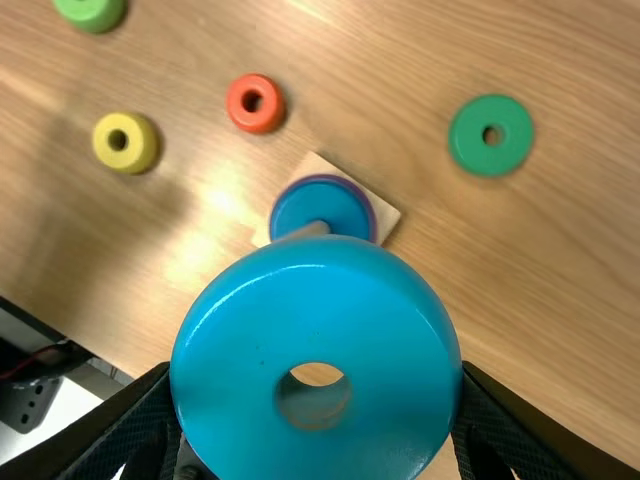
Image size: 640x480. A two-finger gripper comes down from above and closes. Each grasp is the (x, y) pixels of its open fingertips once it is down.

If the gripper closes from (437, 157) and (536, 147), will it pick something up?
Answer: Yes

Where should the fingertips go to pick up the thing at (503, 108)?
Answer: [[465, 87], [503, 187]]

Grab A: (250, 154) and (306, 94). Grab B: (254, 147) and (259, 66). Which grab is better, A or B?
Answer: B

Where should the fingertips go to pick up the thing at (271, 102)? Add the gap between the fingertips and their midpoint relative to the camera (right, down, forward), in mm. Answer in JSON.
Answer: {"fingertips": [[233, 138], [285, 75]], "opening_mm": 63, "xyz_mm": [-43, -105, 302]}

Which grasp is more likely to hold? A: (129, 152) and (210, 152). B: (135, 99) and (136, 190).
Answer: B

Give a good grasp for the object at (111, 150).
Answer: [[125, 185], [138, 102]]

